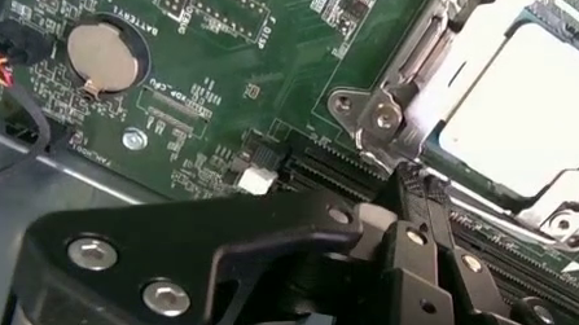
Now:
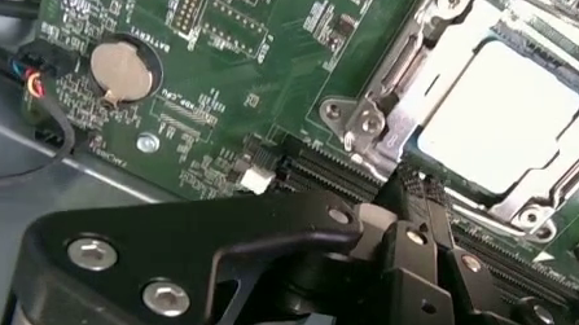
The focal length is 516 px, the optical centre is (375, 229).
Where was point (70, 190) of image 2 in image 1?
[47, 192]
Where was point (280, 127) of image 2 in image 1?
[283, 122]
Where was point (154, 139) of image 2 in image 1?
[142, 135]
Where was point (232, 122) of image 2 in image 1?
[229, 116]
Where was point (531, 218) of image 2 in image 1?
[563, 224]
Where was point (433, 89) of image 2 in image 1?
[458, 79]
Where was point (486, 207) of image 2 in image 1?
[513, 213]
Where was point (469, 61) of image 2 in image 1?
[500, 47]
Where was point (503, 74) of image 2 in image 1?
[538, 61]
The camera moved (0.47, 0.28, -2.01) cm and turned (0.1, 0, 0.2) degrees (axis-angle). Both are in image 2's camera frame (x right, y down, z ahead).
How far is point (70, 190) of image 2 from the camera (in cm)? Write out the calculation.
Match in image 1: (47, 192)
Lens distortion: small
Corrected for the turn = (47, 192) rotated by (-0.1, 0, -0.2) degrees = (47, 194)
Disparity in x = 47 − 70 = -23 px
Pixels from centre = 47 − 375 = -328 px
Depth = (focal length × move right − pixels from centre × move ahead) / disparity = (516 × 0.47 − (-328) × (-2.01)) / (-23) = (242.52 − 659.28) / (-23) = -416.76 / (-23) = 18.1 cm
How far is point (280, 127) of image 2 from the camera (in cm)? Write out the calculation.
Match in image 1: (283, 122)
Lens distortion: small
Corrected for the turn = (283, 122) rotated by (-0.1, 0, -0.2) degrees = (283, 123)
Disparity in y = 123 − 127 = -4 px, too small to triangulate
Depth ≈ 18.1 cm
